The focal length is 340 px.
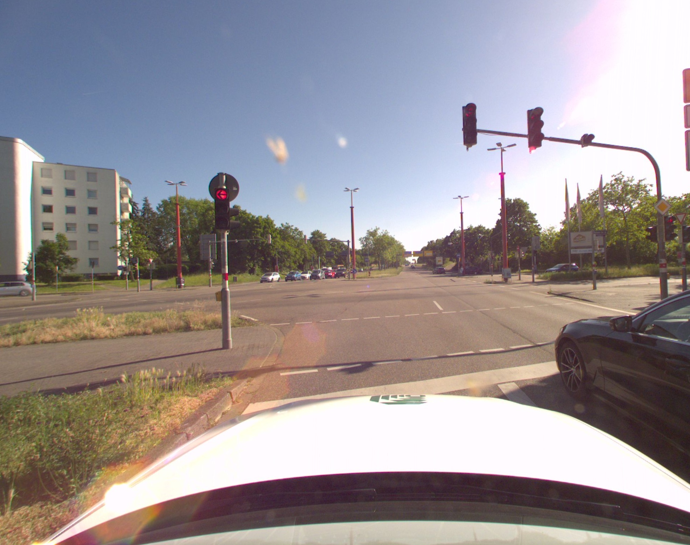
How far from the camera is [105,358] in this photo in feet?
23.5

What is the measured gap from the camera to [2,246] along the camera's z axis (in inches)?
2159

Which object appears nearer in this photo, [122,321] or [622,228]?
[122,321]

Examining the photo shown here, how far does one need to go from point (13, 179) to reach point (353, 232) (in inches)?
1914

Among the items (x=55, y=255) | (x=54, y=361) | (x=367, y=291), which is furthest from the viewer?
(x=55, y=255)

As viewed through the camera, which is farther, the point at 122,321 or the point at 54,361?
the point at 122,321

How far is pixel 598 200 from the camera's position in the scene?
33.8 m

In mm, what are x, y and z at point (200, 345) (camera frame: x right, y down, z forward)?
(-2906, 1502, 7638)

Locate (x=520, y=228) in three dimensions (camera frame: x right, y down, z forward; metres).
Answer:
(32.46, -8.00, 58.45)

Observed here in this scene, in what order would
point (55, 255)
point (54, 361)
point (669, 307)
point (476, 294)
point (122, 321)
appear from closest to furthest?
point (669, 307) < point (54, 361) < point (122, 321) < point (476, 294) < point (55, 255)

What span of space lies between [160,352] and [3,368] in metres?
2.28

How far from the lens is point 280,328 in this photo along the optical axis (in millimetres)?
9453

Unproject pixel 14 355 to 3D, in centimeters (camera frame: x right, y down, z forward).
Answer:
(-660, 165, 804)

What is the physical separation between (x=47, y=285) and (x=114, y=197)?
18.2 m

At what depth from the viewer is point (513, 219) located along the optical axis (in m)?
59.7

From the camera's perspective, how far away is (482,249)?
71153mm

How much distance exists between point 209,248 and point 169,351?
39538 millimetres

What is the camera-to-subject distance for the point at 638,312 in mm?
2682

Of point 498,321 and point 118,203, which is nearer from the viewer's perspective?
point 498,321

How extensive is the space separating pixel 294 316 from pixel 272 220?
59.6 meters

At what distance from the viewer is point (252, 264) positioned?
225 ft

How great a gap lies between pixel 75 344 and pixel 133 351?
236 centimetres

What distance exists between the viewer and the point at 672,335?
2499mm
